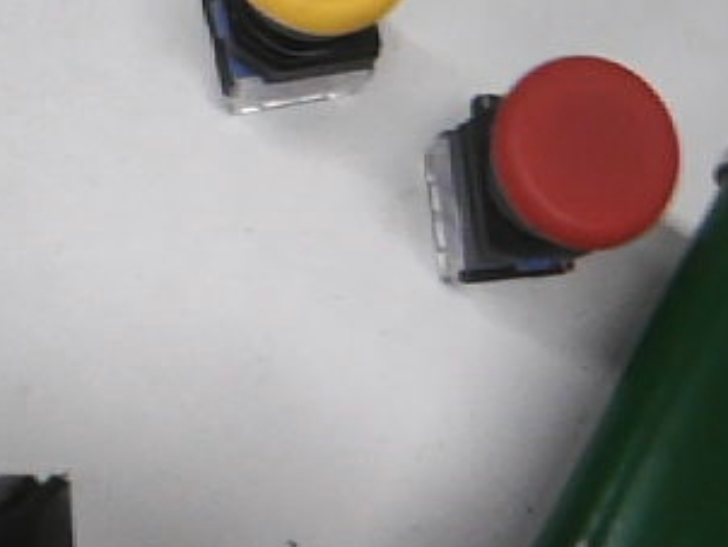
How far from the green belt near (654,545) is the red button near (589,153)? Answer: Somewhere around 0.077m.
Estimate depth: the green belt near (654,545). Answer: 0.226m.
What depth would a depth sensor at the camera report for the spot at pixel (249,80)? Answer: 0.275m, roughly.
If I drew a straight line from the spot at pixel (333,27) to the spot at pixel (155,273), how long would it be? Answer: 0.088m or so.
